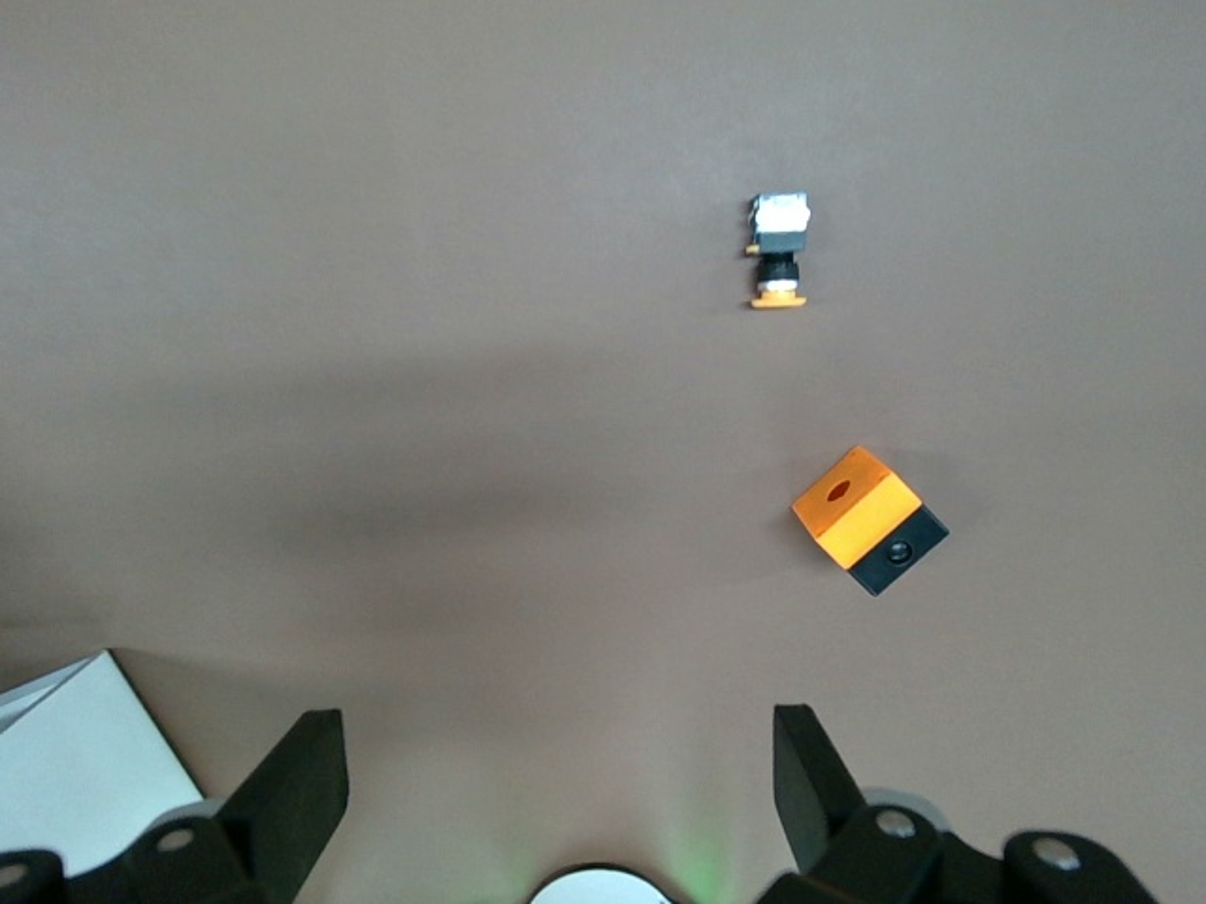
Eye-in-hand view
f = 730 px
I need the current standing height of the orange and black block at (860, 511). It's 0.075 m tall.
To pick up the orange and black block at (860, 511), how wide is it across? Around 0.091 m, I'd say.
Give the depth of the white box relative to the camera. Approximately 0.551 m.
